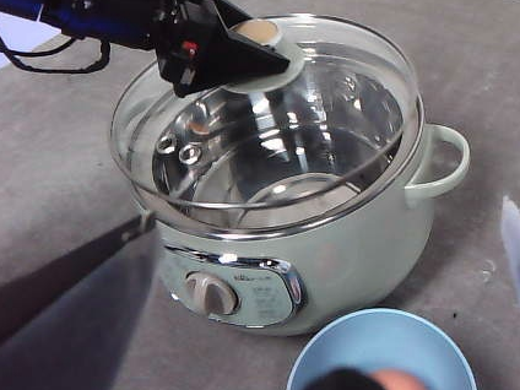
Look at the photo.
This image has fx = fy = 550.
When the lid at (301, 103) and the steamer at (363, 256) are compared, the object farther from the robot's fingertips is the lid.
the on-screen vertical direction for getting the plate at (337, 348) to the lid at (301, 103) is up
